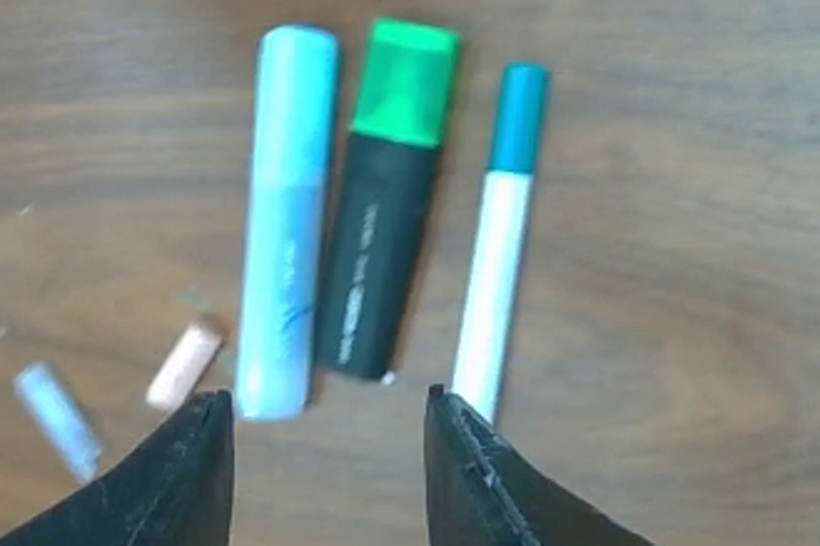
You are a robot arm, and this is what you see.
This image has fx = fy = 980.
Setting something down next to the light-blue pen near x=287, y=253 but not between the light-blue pen near x=287, y=253 and the teal cap near x=514, y=115, which side of the light-blue pen near x=287, y=253 should it go, left or right? Return JSON.
Answer:
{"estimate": "left"}
Going to the teal cap near x=514, y=115 after the light-blue pen near x=287, y=253, would the gripper head right or left? Return JSON.
Answer:
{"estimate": "right"}
If you cropped inward from the right edge of this photo, which would be cut off first, the dark pen near x=375, y=273 or the loose pink cap near x=183, y=362? Return JSON.
Answer:
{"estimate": "the dark pen"}
Would pushing the grey cap near x=56, y=415 toward the gripper mean moving it rightward in the camera's view? Return JSON.
Answer:
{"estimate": "yes"}
